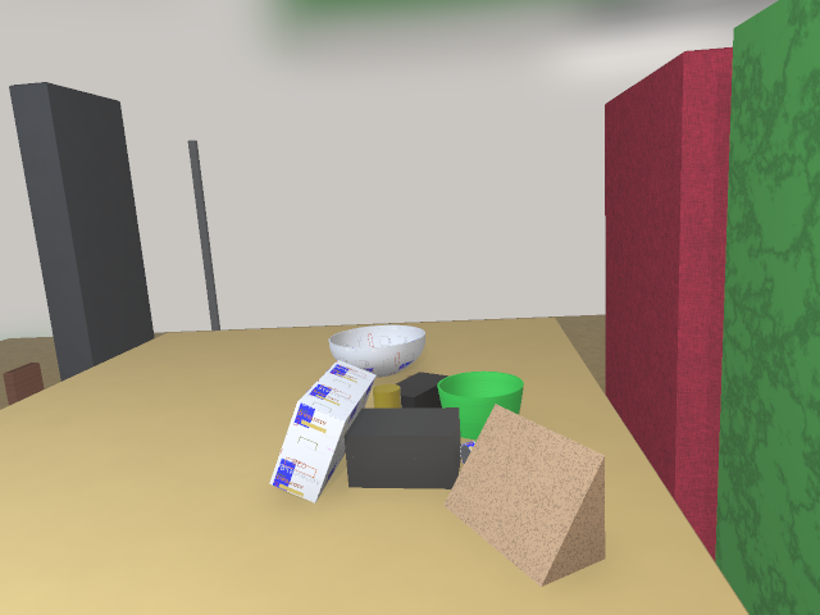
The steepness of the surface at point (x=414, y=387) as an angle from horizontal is 1 degree.
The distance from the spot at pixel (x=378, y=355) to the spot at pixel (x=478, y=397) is 25.6 centimeters.
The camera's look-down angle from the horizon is 11 degrees.
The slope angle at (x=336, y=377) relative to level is 24 degrees.
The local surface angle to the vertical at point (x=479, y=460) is 36 degrees.
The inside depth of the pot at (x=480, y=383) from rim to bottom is 4.8 centimeters.
